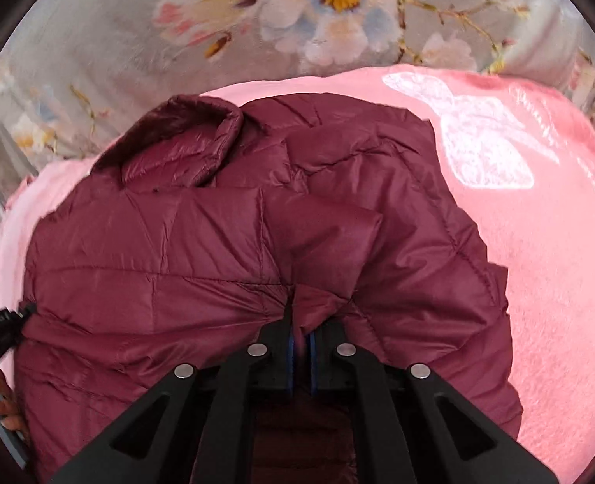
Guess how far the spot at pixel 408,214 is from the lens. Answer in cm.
About 10.9 cm.
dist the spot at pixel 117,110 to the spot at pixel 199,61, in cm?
It comes to 19.1 cm.
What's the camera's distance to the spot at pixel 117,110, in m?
Approximately 0.299 m.
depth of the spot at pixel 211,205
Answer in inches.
It's about 5.2 in away.
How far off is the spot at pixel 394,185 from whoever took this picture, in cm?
I'd estimate 11.8 cm.
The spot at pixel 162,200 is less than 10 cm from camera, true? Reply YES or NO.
NO
